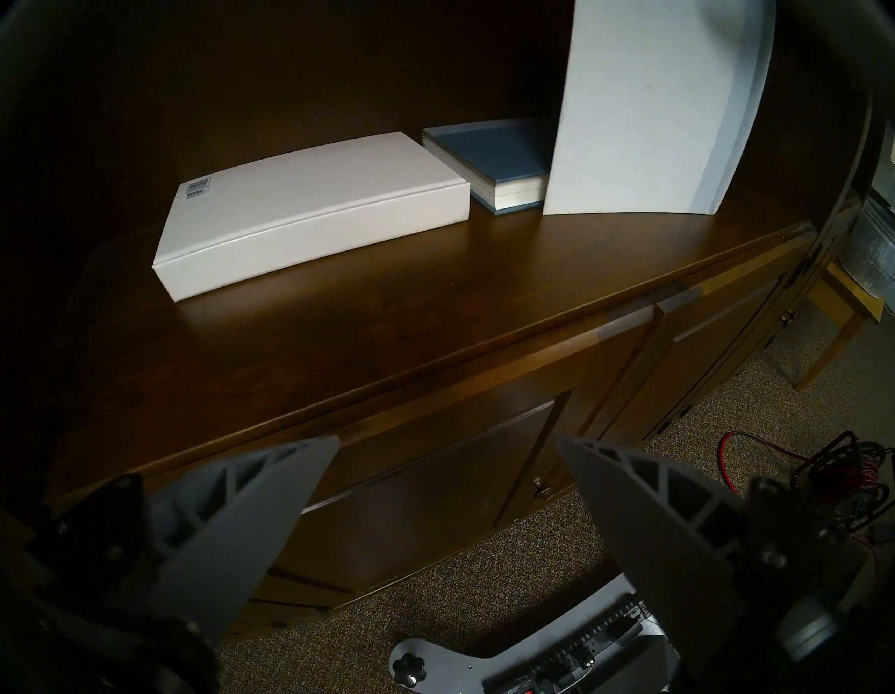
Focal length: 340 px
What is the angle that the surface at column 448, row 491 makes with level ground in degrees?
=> 89 deg.
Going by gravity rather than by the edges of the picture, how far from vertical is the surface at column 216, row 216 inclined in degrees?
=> 89 deg.
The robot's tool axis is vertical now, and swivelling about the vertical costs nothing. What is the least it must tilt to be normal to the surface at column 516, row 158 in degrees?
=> 0 deg.
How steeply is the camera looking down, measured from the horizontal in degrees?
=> 50 deg.
